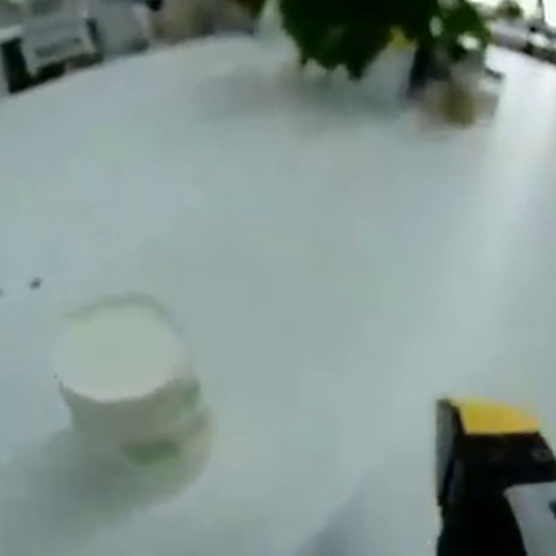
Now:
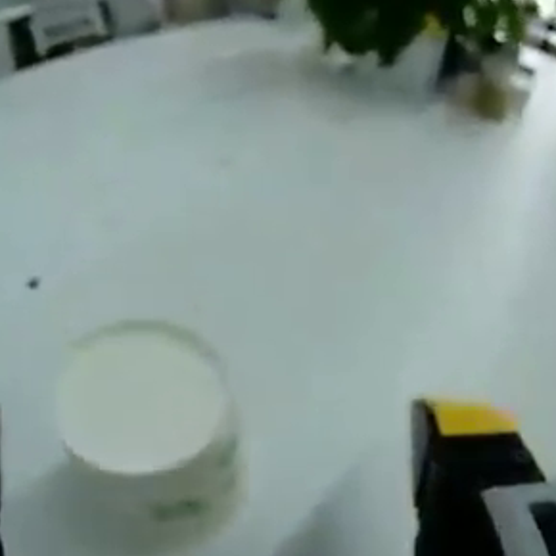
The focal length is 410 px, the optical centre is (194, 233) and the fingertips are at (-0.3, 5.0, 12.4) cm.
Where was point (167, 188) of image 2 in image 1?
[155, 200]
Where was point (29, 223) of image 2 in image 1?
[28, 235]
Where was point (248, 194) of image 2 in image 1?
[228, 203]
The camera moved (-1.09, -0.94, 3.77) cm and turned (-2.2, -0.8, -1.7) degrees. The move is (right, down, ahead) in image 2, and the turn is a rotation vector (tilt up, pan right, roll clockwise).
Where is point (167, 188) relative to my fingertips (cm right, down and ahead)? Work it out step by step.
In image 1: (155, 200)
Lens distortion: small
Without the rotation = (155, 200) rotated by (2.2, 0.8, 1.7) degrees = (162, 183)
Parallax in x = 162 - 167 = -5 px, too small to triangulate
Depth ≈ 34.5 cm
Right of the camera = (x - centre x) * depth / focal length = (167 - 194) * 34.5 / 410 = -2.3 cm
Down from the camera = (y - centre y) * depth / focal length = (188 - 233) * 34.5 / 410 = -3.8 cm
From the fingertips = (right, down, depth) - fingertips = (-2.3, -3.8, 34.5) - (-0.3, 5.0, 12.4) = (-2.0, -8.8, 22.1) cm
Would closing now pinch that exact spot? no
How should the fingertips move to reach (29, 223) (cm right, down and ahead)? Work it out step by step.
In image 1: (28, 235)
Lens distortion: small
Without the rotation = (28, 235) rotated by (2.2, 0.8, 1.7) degrees = (35, 214)
Parallax in y = 214 - 223 = -9 px, too small to triangulate
Depth ≈ 31.9 cm
Right of the camera ≈ -13.6 cm
Down from the camera ≈ -0.8 cm
From the fingertips = (right, down, depth) - fingertips = (-13.6, -0.8, 31.9) - (-0.3, 5.0, 12.4) = (-13.3, -5.8, 19.5) cm
Would closing now pinch that exact spot? no
